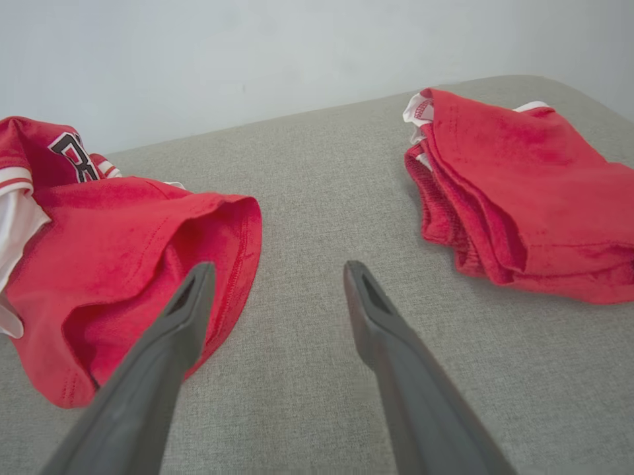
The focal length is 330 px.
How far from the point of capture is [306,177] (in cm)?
30.0

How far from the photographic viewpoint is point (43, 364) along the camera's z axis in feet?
0.570

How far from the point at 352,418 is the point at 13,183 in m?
0.260

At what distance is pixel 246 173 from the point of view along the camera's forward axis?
0.315 metres

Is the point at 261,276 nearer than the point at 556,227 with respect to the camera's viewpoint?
No

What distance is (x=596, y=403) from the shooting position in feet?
0.548

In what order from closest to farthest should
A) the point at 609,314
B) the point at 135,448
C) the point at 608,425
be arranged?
the point at 135,448, the point at 608,425, the point at 609,314

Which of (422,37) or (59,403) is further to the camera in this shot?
(422,37)

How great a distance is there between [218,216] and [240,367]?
0.110m

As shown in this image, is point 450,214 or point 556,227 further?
point 450,214

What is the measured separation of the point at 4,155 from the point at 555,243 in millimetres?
346

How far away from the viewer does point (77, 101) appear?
0.511 metres

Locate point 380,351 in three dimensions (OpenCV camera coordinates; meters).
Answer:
(0.015, 0.027, 0.079)

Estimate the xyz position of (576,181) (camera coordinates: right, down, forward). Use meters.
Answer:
(0.174, -0.038, 0.226)

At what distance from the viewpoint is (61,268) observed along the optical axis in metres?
0.198

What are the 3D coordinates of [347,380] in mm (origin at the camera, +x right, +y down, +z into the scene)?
(17, 80, 183)

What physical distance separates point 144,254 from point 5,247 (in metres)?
0.098

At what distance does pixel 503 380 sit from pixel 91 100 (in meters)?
0.669

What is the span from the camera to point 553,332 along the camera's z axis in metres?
0.191

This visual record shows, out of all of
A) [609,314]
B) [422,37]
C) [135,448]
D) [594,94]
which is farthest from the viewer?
[594,94]

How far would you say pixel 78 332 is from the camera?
0.164m

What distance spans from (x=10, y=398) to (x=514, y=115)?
1.291 ft

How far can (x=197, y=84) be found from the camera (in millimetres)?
524
